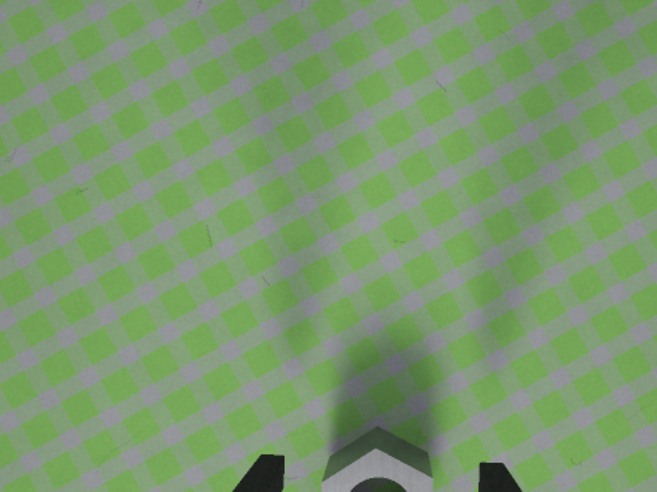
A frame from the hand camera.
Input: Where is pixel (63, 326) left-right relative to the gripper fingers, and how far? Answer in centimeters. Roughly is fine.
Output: 10 cm to the left to line up with pixel (63, 326).
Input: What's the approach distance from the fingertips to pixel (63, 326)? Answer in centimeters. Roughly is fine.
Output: About 2 cm.
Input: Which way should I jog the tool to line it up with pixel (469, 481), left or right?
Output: Right, as far as I can tell.
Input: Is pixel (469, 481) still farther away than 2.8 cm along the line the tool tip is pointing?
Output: no
